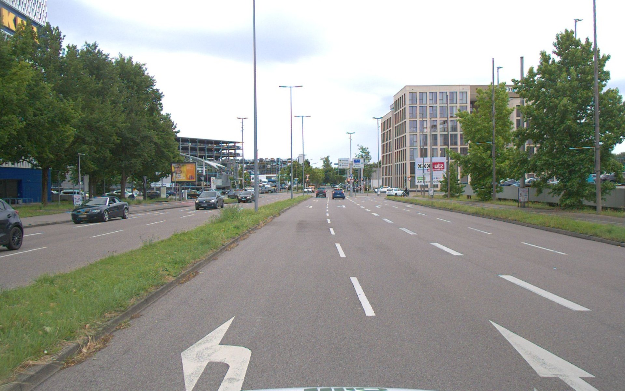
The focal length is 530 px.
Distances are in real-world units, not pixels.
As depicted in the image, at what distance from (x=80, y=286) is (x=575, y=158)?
3029 centimetres

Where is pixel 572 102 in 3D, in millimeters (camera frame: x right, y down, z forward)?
(14474, -4858, 29853)

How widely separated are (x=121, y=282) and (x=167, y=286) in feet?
2.57

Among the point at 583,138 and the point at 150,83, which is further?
the point at 150,83

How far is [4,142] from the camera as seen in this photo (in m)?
37.9

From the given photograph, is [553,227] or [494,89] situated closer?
[553,227]

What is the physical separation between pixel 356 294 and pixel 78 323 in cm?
387

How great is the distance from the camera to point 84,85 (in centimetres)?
5190

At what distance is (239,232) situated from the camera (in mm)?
16303

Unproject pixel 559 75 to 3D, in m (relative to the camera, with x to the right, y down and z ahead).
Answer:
(14.50, -6.70, 31.50)

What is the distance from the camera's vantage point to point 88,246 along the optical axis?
46.3ft

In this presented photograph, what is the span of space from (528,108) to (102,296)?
29.7 meters

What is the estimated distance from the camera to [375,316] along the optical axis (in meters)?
6.30

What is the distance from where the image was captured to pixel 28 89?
139ft

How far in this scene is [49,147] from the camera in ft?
137

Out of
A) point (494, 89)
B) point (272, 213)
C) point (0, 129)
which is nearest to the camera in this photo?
point (272, 213)

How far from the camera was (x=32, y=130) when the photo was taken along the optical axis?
1607 inches

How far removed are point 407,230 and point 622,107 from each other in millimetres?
18069

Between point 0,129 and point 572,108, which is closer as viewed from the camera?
point 572,108

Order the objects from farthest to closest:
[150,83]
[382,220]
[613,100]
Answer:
[150,83], [613,100], [382,220]

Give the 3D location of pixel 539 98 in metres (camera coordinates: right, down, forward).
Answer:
(13.60, -5.45, 32.22)

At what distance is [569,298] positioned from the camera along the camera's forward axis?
751 cm

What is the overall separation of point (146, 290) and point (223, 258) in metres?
4.42
